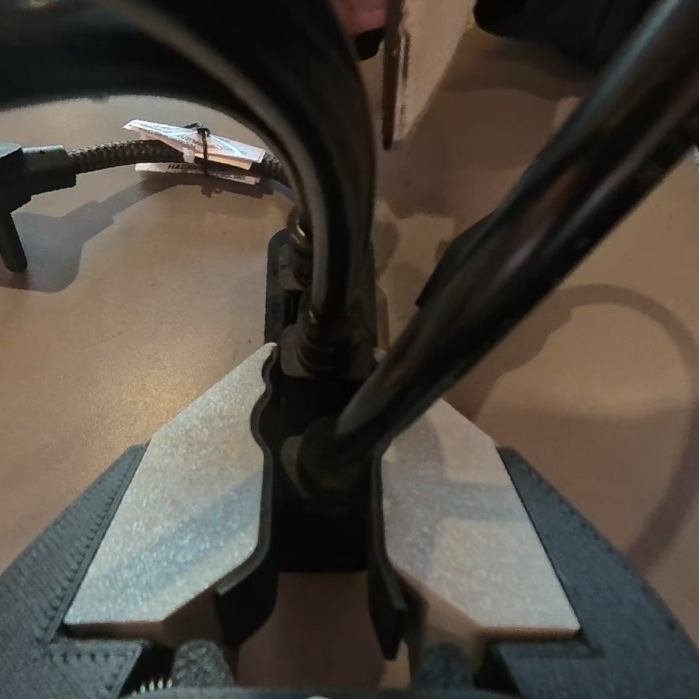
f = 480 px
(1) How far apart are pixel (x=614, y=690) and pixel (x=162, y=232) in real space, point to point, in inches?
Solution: Approximately 8.1 in
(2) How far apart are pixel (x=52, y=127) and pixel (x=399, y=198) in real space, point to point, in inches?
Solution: Approximately 6.3 in
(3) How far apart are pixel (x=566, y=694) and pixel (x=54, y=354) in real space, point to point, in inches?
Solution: Approximately 7.4 in
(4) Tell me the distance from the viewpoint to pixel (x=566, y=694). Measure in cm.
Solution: Approximately 5.4 cm
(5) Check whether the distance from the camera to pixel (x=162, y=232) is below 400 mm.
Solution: Yes
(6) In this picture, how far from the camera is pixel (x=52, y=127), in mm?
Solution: Approximately 221 mm
